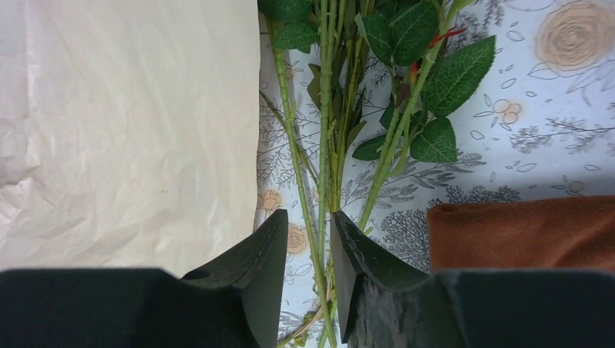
The spot at (545, 27) or the spot at (93, 211): which one is nearer the camera? Answer in JSON.
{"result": "spot at (545, 27)"}
Please identify which of the spot at (278, 301) and the spot at (226, 93) is nearest the camera. Answer in JSON.
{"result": "spot at (278, 301)"}
Compare the depth of the spot at (352, 266) and the spot at (362, 50). Which is farther? Answer in JSON.
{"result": "spot at (362, 50)"}
What depth would a depth sensor at the camera report for the spot at (339, 95) (metres)? Answer in JSON.
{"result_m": 0.218}
For the log: distance between the spot at (352, 266) and the spot at (226, 93) (metres)? Answer in JSON.
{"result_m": 0.211}
